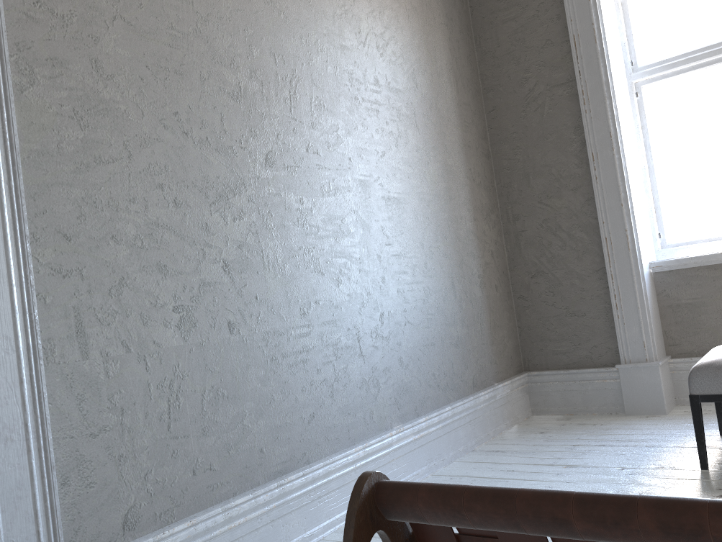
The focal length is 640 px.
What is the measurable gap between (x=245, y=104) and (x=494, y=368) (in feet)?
7.44

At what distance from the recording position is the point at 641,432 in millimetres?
3374

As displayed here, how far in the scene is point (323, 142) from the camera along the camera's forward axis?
2.91 metres

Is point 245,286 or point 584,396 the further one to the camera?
point 584,396

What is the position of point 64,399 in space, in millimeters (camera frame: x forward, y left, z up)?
(1830, 834, -361)

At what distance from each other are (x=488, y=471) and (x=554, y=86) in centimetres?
245

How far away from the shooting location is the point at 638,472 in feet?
8.95

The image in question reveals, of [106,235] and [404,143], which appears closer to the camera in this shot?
[106,235]

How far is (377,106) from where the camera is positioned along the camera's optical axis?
10.9 feet

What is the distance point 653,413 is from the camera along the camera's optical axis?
146 inches

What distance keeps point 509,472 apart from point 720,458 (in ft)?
3.04

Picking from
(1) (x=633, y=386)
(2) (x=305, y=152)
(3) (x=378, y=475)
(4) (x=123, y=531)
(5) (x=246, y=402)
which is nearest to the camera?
(3) (x=378, y=475)

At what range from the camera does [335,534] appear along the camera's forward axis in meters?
2.54

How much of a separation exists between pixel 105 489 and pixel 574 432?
8.52ft

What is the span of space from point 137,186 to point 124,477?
91 cm

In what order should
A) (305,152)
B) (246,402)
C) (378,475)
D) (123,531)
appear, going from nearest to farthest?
1. (378,475)
2. (123,531)
3. (246,402)
4. (305,152)

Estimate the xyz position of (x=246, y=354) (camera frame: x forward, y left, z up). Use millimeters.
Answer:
(2377, 422, -309)

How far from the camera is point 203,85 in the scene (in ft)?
7.87

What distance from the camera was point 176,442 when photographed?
209 cm

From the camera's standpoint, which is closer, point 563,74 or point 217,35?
point 217,35

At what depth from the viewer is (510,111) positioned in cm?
424

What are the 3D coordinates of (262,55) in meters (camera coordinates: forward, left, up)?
(2.68, 0.41, 0.90)

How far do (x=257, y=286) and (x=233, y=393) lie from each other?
415 millimetres
